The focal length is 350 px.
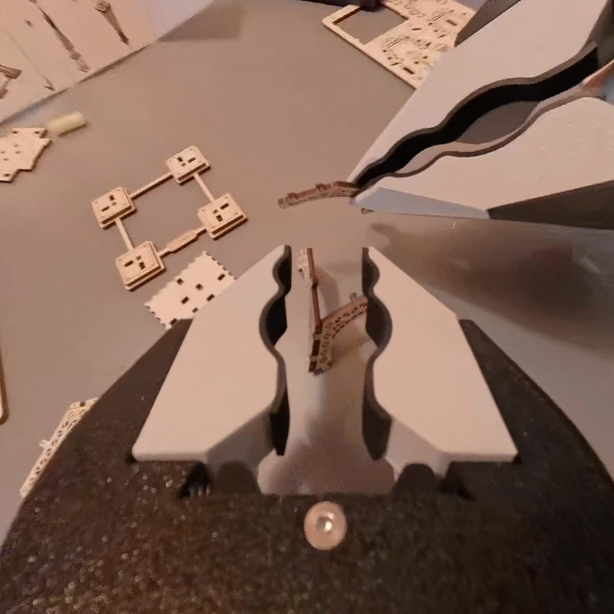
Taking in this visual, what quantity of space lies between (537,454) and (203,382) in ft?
0.222

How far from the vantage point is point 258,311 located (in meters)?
0.099

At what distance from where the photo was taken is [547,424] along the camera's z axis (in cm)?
6.7

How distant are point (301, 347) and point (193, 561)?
135 millimetres

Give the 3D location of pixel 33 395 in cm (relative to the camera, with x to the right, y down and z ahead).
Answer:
(-14.9, 4.8, 20.4)

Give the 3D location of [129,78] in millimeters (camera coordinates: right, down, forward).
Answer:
(-158, -207, 312)

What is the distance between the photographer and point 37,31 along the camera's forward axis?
29.8 cm

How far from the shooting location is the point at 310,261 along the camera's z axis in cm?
18.3

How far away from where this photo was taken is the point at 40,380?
0.680 ft

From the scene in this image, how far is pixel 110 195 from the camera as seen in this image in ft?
0.814

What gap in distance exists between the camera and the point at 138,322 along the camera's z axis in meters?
0.209

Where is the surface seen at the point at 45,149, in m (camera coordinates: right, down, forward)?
(-0.212, -0.130, 0.292)

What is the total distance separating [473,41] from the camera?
106mm

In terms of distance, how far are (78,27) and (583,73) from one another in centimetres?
39.2

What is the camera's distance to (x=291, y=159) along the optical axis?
0.775 feet

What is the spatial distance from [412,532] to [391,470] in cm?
11.3

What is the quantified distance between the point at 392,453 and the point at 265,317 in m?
0.047
